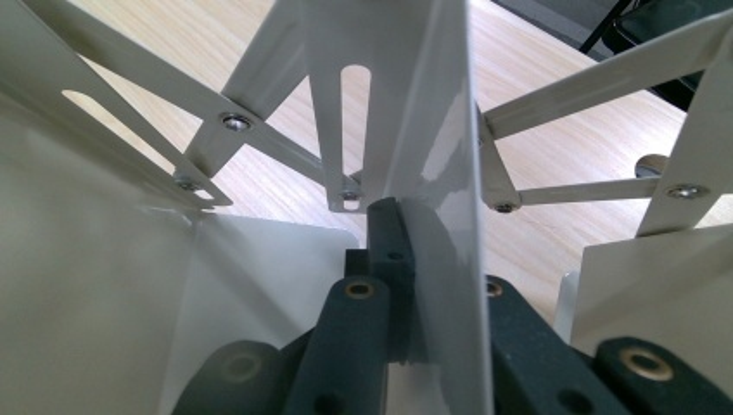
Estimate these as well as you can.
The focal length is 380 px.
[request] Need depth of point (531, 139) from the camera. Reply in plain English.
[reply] That's 11.9 inches.
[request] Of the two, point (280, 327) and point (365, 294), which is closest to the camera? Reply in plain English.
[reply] Going with point (365, 294).
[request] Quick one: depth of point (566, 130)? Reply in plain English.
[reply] Point (566, 130) sits about 12.2 inches away.
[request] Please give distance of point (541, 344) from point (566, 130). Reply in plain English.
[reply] About 11.8 inches, straight-line.
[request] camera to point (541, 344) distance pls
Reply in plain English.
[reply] Close to 2.3 inches.
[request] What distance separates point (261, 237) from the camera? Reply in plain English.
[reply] It's 9.6 inches away.
